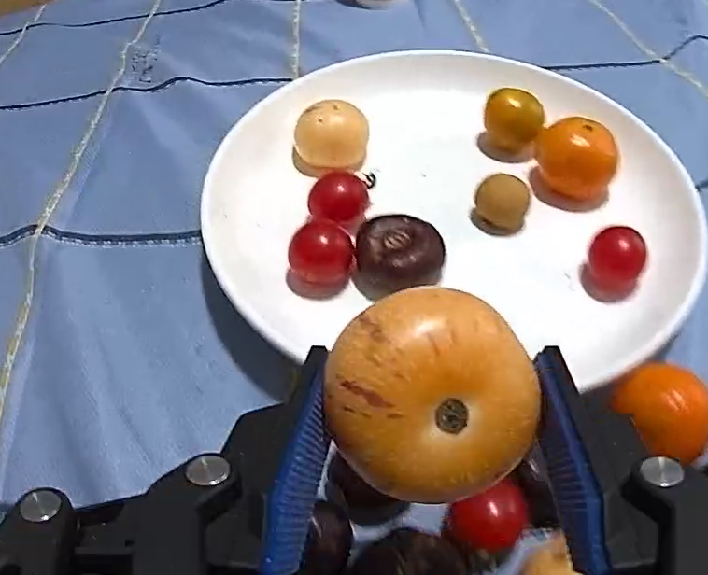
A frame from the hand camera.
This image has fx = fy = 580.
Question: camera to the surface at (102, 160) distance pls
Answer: 35.6 cm

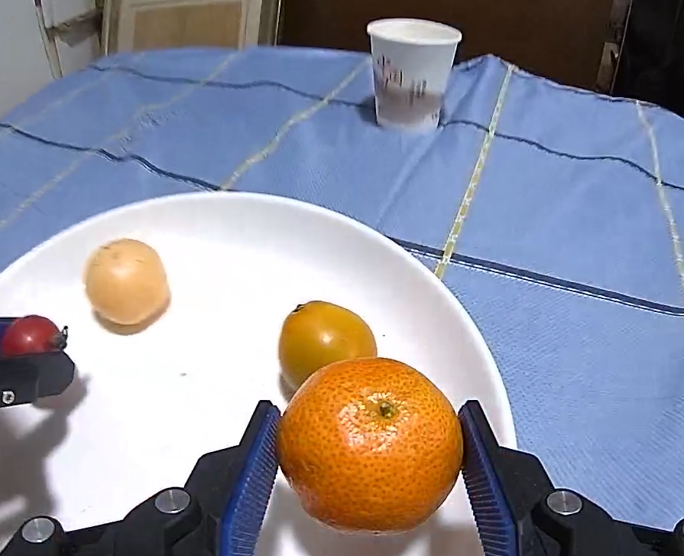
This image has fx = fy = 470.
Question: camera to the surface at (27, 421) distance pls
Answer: 17.3 cm

